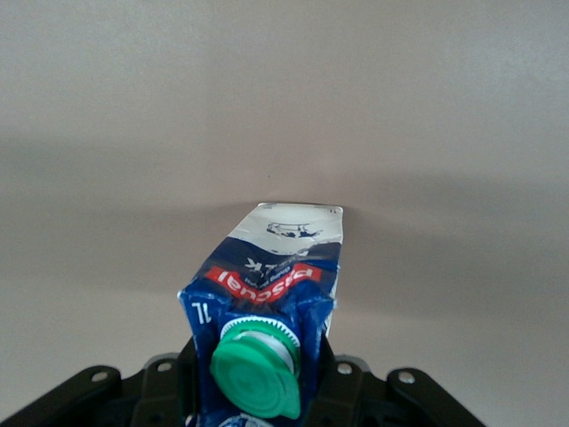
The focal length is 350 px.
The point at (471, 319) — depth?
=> About 14 in
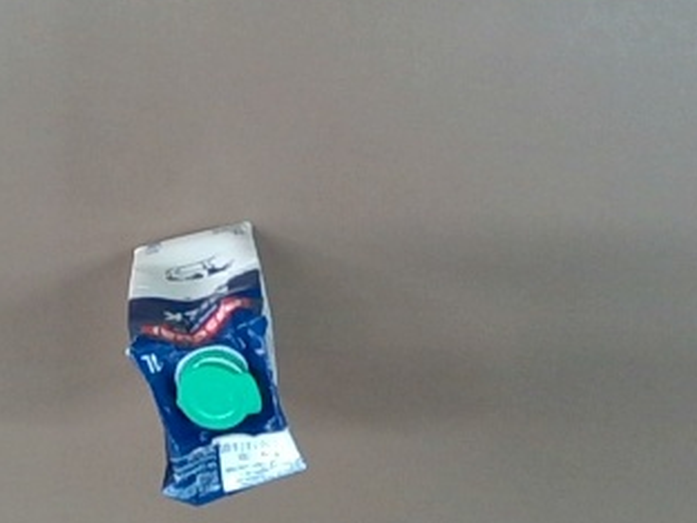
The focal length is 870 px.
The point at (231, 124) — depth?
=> About 20 in
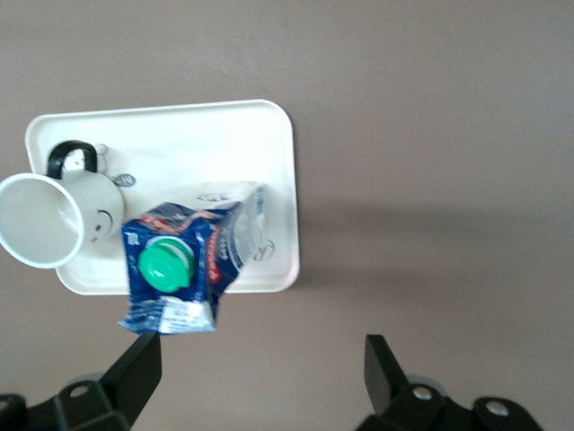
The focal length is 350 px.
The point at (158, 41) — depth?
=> About 15 in
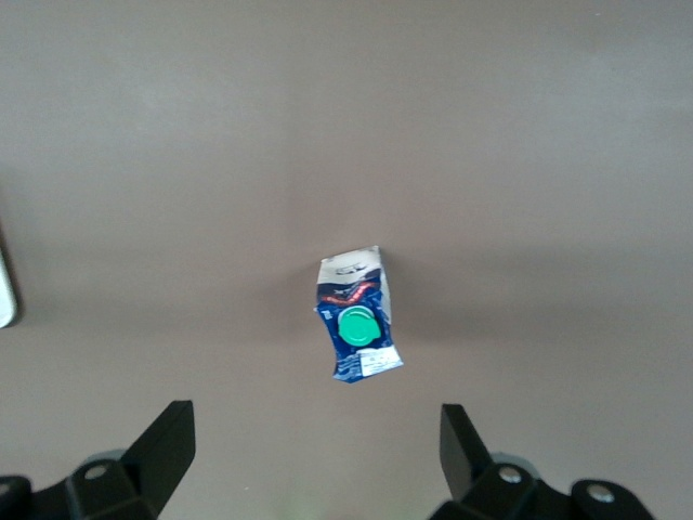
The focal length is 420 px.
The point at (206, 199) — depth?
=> About 21 in
